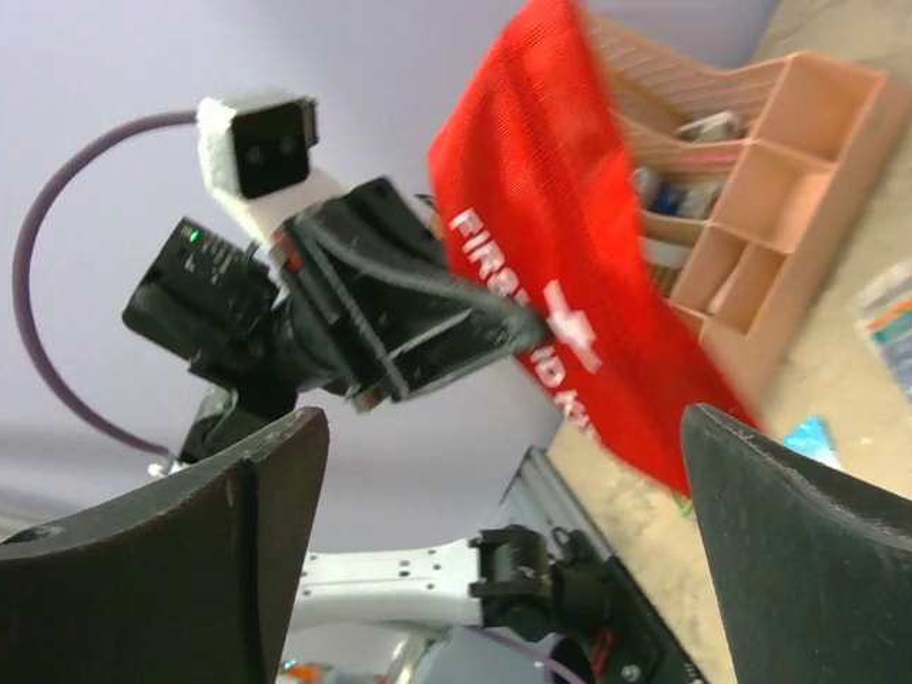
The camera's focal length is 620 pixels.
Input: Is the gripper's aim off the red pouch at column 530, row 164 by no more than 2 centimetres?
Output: Yes.
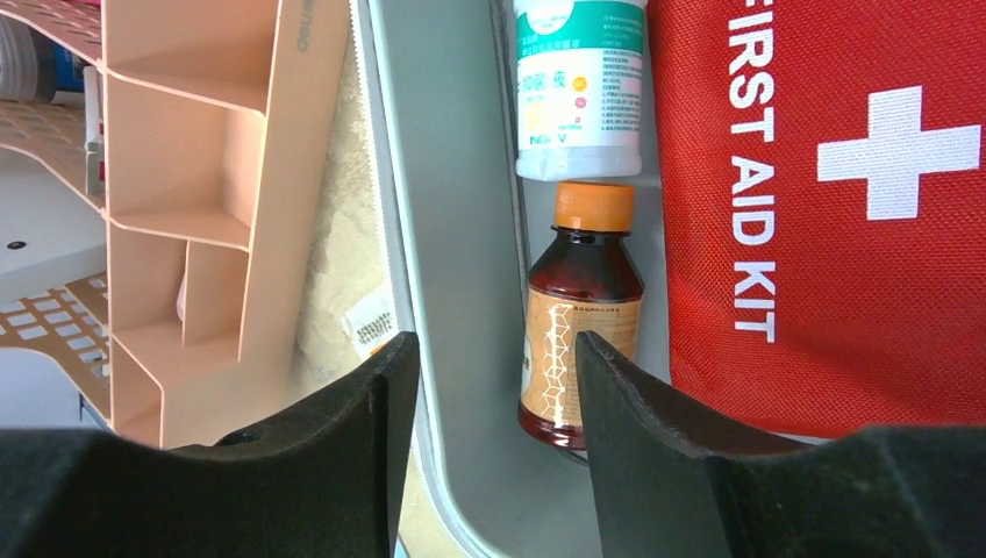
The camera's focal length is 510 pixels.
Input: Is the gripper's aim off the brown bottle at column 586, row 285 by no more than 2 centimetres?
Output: No.
